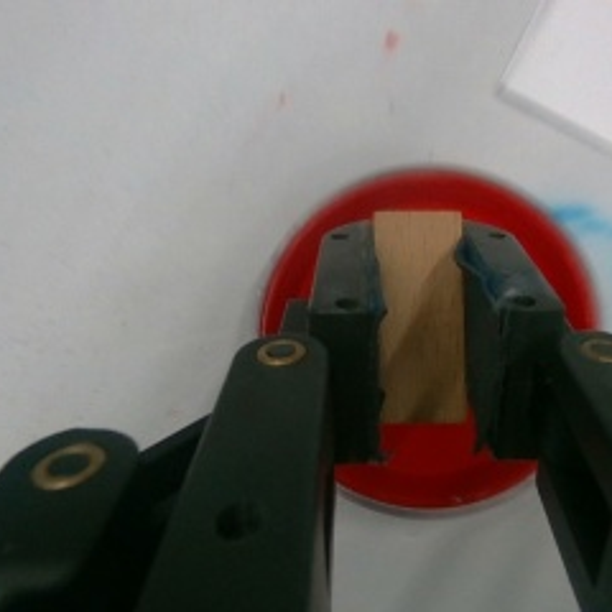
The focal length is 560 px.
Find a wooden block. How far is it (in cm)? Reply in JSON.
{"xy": [416, 235], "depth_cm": 10.1}
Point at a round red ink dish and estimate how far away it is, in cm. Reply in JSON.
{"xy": [434, 478], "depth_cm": 12.0}
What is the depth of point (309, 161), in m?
0.146
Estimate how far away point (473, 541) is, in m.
0.131
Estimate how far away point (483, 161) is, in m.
0.143
